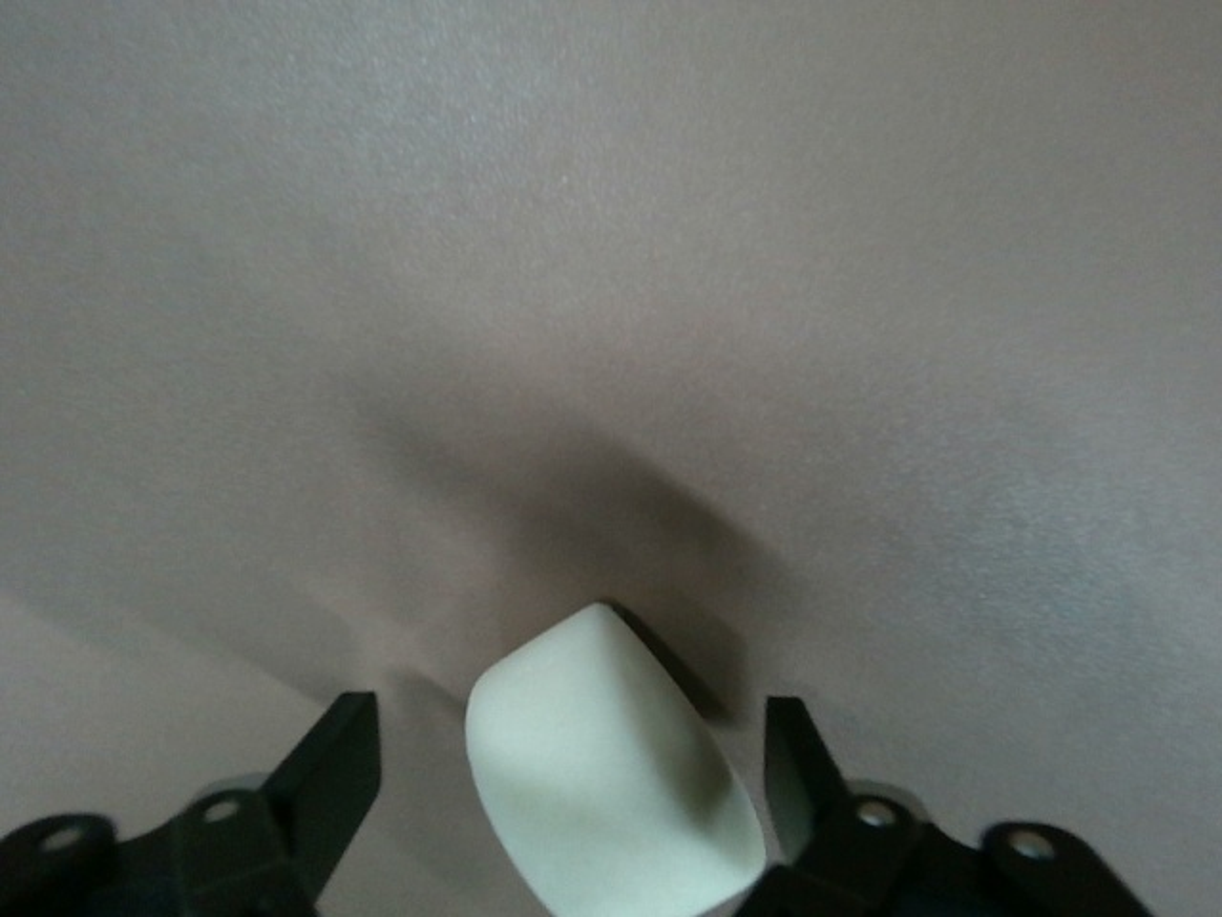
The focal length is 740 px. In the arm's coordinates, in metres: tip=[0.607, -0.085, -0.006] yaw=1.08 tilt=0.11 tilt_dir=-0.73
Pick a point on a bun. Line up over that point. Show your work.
Bun: pixel (611, 795)
Spot straight below the gripper: (570, 746)
Offset right in the image ≈ 0.011 m
Offset up in the image ≈ 0.008 m (measured parallel to the ground, though from here the point appears below the landing spot)
Image right, in the arm's axes = (cos(yaw), sin(yaw)) = (cos(1.08), sin(1.08)) = (0.471, 0.882)
Image up, in the arm's axes = (-sin(yaw), cos(yaw)) = (-0.882, 0.471)
Move = offset right × image right + offset up × image up = 0.011 × (0.471, 0.882) + 0.008 × (-0.882, 0.471) = (-0.002, 0.013) m
Goal = tip + move = (0.607, -0.085) + (-0.002, 0.013) = (0.605, -0.072) m
Distance to move = √((-0.002)² + 0.013²) = 0.013 m
Lined up to begin with (within 0.02 m)? 0.013 < 0.02, so yes
